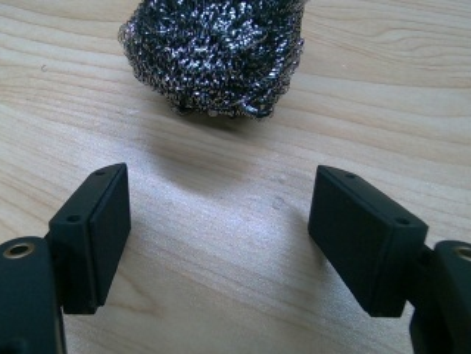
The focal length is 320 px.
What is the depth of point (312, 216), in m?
0.10
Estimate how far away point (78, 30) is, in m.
0.15
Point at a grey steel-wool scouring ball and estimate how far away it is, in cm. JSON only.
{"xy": [214, 49], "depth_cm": 7.5}
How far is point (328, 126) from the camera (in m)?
0.13
